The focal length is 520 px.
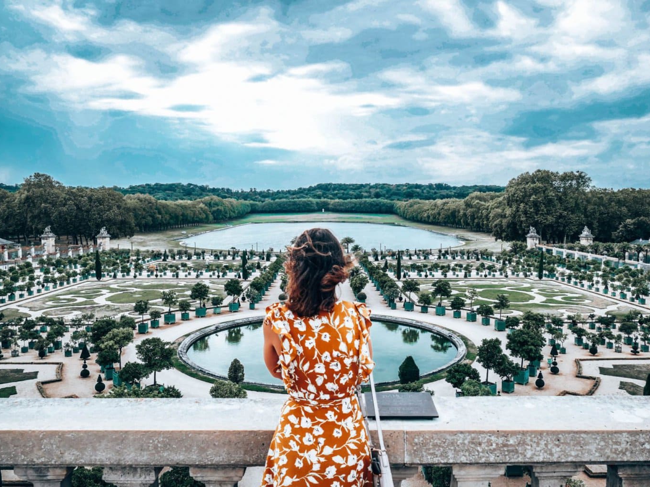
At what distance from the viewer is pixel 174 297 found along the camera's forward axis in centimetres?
2655

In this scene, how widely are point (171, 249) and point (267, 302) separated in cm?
3273

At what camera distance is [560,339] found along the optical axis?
22.0 metres

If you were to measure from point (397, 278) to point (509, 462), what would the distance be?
3763cm

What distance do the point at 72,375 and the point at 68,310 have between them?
12.2 metres

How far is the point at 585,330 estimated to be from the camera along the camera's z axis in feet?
69.5

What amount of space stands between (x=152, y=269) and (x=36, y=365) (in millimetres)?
25585

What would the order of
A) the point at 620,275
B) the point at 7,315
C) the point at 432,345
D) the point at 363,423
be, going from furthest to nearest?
the point at 620,275, the point at 7,315, the point at 432,345, the point at 363,423

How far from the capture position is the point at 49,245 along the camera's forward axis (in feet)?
180

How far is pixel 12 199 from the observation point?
6568cm

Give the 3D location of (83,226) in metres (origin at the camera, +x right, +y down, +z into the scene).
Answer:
(-29.02, -2.02, 63.17)

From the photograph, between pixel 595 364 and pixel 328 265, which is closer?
pixel 328 265

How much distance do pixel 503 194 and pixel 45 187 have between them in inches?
2399

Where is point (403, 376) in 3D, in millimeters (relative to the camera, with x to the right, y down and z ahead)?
(2428, 4133, 16028)

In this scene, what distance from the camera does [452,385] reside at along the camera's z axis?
1620 cm

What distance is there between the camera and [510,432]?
8.80ft

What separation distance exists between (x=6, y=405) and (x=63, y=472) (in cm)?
73

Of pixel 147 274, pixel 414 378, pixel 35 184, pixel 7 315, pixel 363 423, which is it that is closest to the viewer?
pixel 363 423

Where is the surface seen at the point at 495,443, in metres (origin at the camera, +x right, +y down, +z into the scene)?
(0.89, 1.04, 2.68)

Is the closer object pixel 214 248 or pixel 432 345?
pixel 432 345

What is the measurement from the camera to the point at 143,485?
9.21ft

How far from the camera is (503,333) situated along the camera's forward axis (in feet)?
76.5

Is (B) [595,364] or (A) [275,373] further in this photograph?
(B) [595,364]
